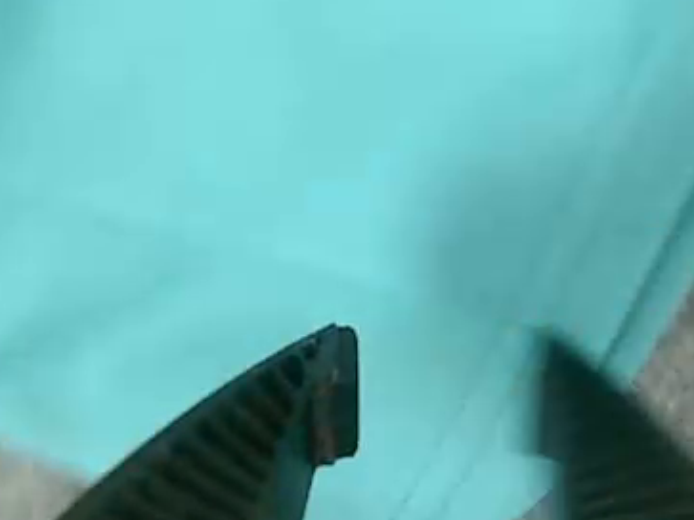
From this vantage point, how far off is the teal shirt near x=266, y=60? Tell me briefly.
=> Roughly 174 mm.
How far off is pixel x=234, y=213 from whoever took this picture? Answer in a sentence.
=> It's about 181 mm away.
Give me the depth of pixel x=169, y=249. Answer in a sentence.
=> It's roughly 184 mm from the lens.
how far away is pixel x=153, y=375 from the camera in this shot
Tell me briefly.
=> Somewhere near 190 mm.
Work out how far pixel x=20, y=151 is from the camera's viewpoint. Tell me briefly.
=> 180 mm from the camera.
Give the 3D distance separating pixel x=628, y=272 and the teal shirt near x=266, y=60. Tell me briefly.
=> 87 mm or so.
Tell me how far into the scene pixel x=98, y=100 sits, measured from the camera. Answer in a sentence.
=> It's roughly 177 mm from the lens.
